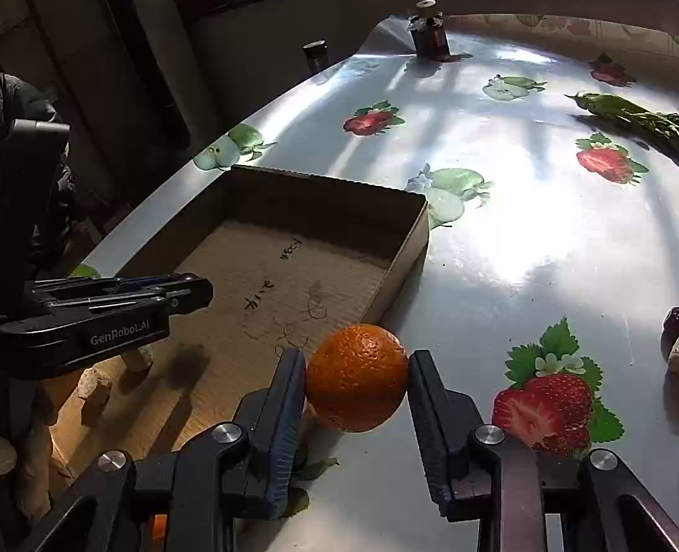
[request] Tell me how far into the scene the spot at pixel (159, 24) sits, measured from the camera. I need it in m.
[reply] 1.420 m
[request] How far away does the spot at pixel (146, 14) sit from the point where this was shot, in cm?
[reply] 134.0 cm
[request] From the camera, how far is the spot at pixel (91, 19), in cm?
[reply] 125.2 cm
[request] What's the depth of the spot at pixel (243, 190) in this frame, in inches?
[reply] 14.1 in
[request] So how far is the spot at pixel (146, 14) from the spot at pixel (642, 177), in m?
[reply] 1.950 m
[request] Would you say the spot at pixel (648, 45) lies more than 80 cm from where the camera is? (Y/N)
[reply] N
